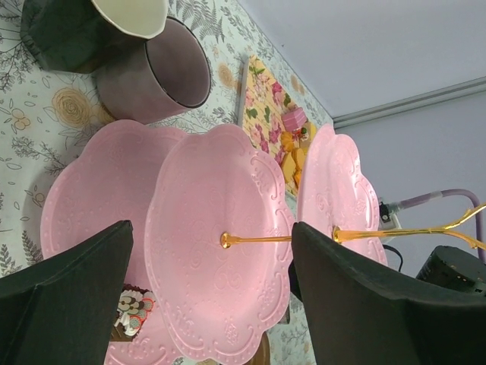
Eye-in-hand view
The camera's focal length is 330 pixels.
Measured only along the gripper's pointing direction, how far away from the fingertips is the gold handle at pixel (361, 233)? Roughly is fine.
33 millimeters.
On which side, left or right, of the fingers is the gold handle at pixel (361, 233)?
Right.
